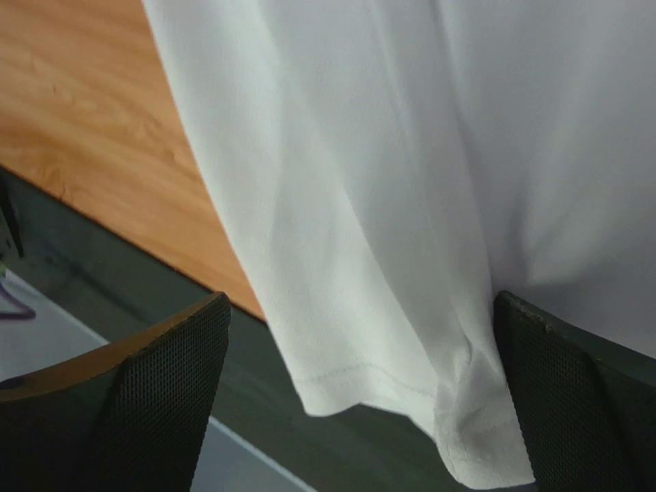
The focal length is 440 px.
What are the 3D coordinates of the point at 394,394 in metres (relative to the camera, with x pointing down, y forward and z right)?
(0.067, 0.198, 0.031)

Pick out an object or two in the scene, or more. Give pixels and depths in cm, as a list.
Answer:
- white t-shirt (602, 154): 11.1 cm
- worktop (37, 83): 26.1 cm
- dark strip (272, 411): 27.1 cm

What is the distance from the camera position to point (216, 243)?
23.2 centimetres

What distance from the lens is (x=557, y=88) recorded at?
0.363ft

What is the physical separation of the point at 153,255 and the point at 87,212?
0.207ft

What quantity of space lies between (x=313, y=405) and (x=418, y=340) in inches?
3.13

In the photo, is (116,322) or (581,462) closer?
(581,462)

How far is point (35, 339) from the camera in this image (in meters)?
0.50

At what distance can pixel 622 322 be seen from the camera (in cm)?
12.6

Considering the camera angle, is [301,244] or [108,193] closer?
[301,244]

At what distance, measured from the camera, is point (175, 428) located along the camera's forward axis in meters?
0.11

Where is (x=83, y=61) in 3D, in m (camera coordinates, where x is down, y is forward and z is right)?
(-0.091, 0.226, -0.120)

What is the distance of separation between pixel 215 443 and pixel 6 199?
24.4 cm

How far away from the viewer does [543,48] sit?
0.11 m

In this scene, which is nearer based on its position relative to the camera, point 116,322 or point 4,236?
point 116,322

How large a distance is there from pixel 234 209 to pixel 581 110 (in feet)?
0.45

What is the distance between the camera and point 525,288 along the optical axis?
0.459ft

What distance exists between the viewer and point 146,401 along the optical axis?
0.10m
